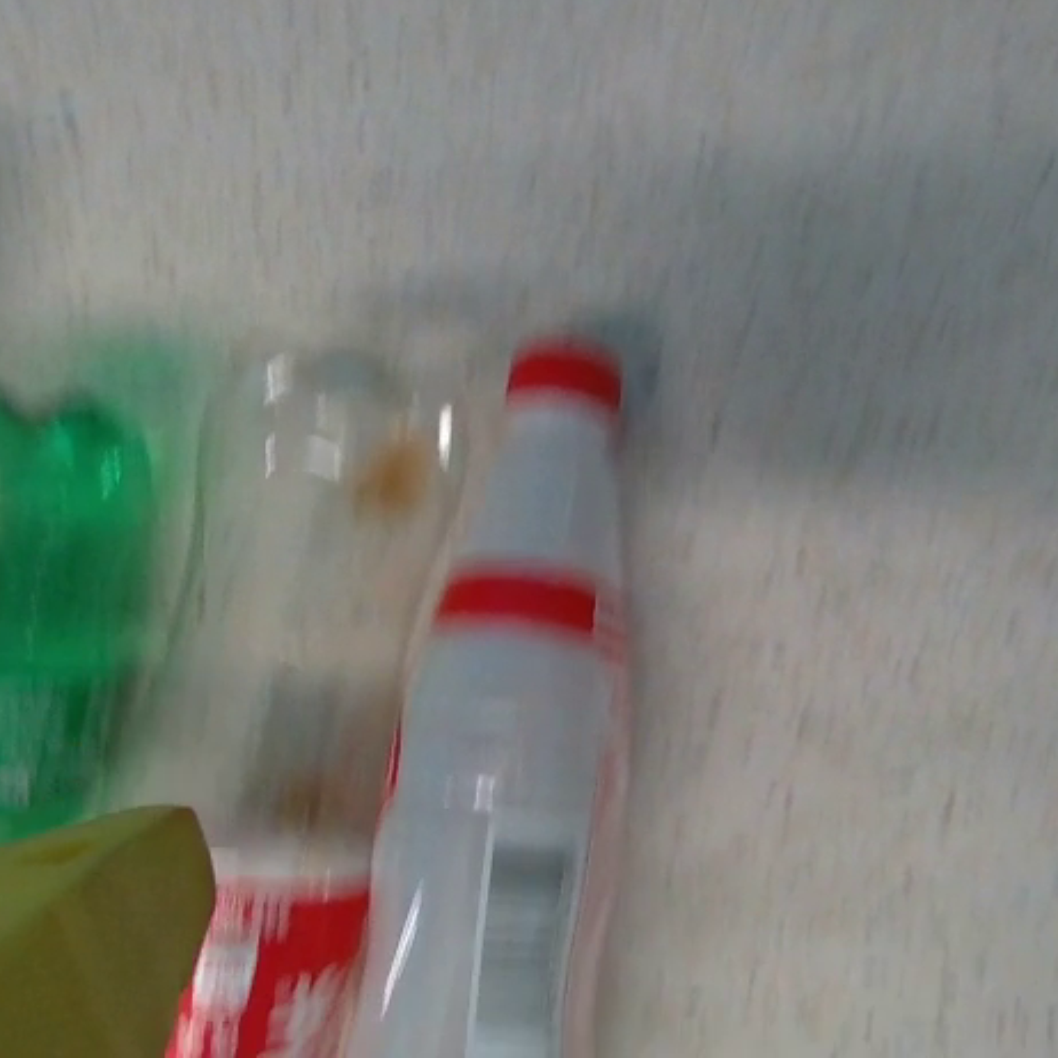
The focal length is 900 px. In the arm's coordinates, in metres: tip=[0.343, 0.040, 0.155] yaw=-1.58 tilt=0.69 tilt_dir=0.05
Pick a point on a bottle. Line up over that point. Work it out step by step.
Bottle: pixel (502, 827)
Going straight down, the gripper lands at: (678, 779)
Offset right in the picture ≈ -0.035 m
Offset up in the picture ≈ -0.006 m
Picture right, in the arm's axes = (cos(yaw), sin(yaw)) = (cos(-1.58), sin(-1.58)) = (-0.009, -1.000)
Picture up, in the arm's axes = (-sin(yaw), cos(yaw)) = (1.000, -0.009)
Move = offset right × picture right + offset up × picture up = -0.035 × (-0.009, -1.000) + (-0.006) × (1.000, -0.009) = (-0.006, 0.035) m
Target = tip + move = (0.343, 0.040) + (-0.006, 0.035) = (0.337, 0.075) m
Length of the move = √((-0.006)² + 0.035²) = 0.036 m
Lined up to begin with (within 0.02 m)? 0.036 ≥ 0.02, so no
